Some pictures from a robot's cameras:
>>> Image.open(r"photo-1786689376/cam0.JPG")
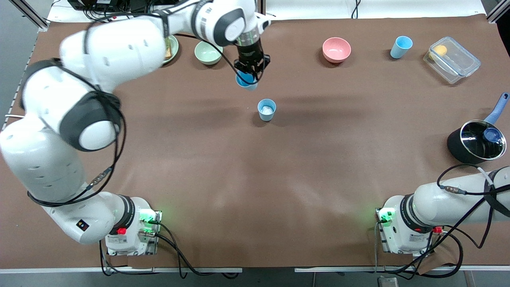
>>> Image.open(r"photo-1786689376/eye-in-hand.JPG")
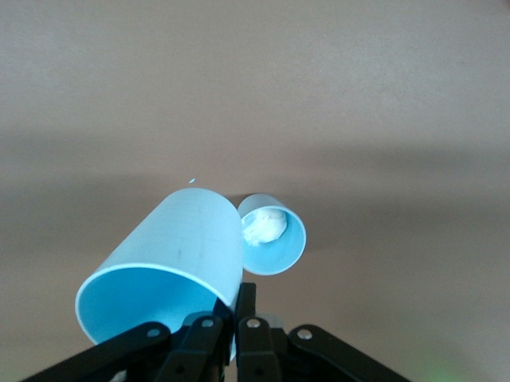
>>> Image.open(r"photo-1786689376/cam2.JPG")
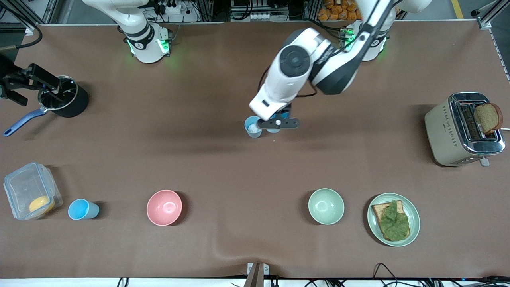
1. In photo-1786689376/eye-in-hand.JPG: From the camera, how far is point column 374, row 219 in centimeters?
~41.4 cm
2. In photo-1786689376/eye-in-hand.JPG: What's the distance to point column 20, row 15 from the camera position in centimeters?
~30.3 cm
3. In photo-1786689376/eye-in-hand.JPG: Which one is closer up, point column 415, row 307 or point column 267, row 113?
point column 267, row 113
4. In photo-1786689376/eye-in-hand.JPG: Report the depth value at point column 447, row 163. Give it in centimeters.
~40.3 cm
